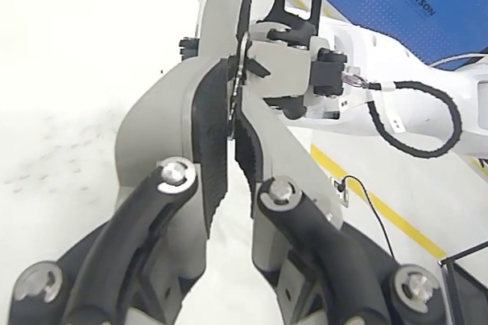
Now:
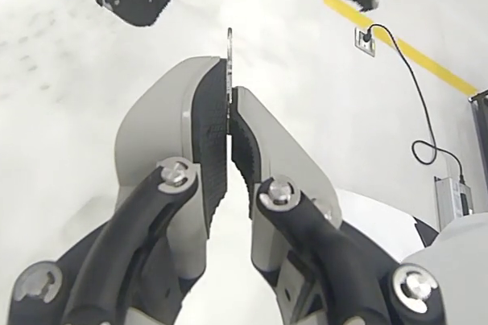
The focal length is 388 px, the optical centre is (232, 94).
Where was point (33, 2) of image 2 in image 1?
[86, 117]
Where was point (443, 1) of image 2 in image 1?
[411, 161]
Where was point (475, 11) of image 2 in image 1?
[441, 175]
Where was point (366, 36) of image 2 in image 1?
[339, 186]
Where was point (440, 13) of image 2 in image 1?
[409, 172]
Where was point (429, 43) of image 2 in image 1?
[399, 200]
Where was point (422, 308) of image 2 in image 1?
on the gripper
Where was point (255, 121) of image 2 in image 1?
moved
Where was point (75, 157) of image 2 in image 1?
hidden
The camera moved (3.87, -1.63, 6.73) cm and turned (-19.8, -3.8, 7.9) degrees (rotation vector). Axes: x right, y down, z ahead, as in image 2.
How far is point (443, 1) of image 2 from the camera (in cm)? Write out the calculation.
In image 1: (411, 161)
Lens distortion: small
Corrected for the turn = (411, 161) rotated by (19.8, 3.8, -7.9) degrees = (444, -3)
Disparity in y = -3 - 1 = -4 px, too small to triangulate
Depth ≈ 247.5 cm
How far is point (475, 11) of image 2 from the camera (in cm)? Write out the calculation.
In image 1: (441, 175)
Lens distortion: too large to triangulate
Depth ≈ 267.7 cm
